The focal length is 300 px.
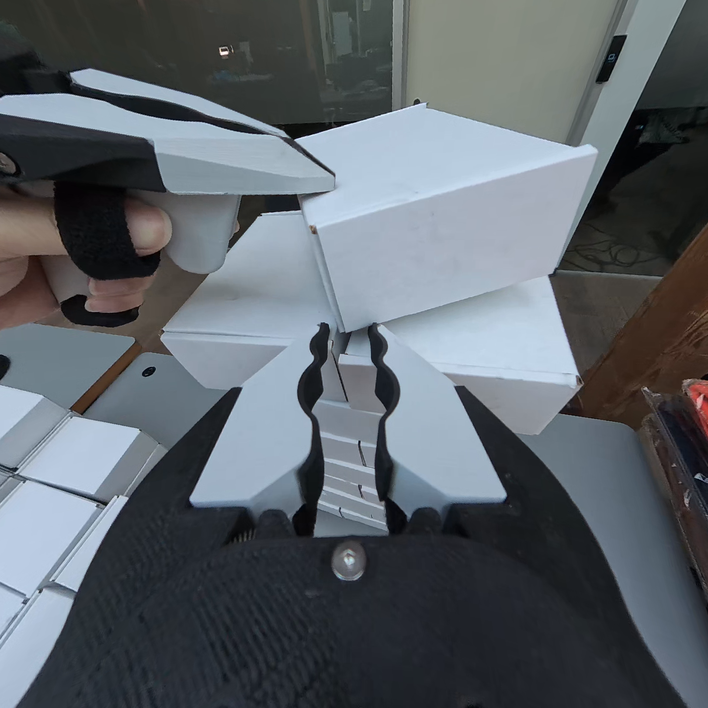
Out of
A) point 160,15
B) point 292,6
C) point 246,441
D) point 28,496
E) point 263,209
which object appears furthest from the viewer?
point 263,209

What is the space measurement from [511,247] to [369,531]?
521 mm

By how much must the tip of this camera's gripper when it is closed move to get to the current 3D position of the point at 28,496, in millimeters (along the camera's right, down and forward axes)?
(-482, 225, 289)

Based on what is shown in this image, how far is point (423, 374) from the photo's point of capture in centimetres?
10.0

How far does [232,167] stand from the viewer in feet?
0.337

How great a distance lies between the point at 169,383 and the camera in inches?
30.35

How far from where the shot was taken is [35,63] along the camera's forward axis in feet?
0.351

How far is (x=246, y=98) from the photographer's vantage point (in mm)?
1900

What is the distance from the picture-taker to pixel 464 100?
64.01 inches

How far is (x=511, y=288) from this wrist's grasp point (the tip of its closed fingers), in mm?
91

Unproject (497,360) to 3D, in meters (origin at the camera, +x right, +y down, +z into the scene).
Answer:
(0.065, 0.003, 0.133)

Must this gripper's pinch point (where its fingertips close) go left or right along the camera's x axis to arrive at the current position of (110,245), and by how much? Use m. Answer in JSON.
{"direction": "left", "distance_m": 0.087}

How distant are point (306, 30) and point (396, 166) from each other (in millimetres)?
2222

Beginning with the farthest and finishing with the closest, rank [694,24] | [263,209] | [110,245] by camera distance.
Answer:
[263,209]
[694,24]
[110,245]

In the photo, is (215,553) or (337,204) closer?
(215,553)

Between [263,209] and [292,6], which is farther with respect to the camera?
[263,209]

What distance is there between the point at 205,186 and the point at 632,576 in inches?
27.42

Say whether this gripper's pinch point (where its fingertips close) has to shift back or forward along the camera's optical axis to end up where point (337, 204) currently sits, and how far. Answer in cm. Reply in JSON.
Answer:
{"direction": "back", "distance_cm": 4.1}

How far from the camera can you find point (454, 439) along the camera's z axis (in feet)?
0.253

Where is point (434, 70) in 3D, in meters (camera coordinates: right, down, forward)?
(0.424, -1.496, 1.571)

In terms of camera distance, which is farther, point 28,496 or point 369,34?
point 369,34

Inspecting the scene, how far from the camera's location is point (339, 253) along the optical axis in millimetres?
114

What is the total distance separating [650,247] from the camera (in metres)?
2.251

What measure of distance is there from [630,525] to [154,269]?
71.8cm

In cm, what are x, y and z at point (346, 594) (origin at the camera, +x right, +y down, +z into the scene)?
(-0.1, 3.8, 4.6)

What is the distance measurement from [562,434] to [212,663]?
0.716m

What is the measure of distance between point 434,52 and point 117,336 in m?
1.964
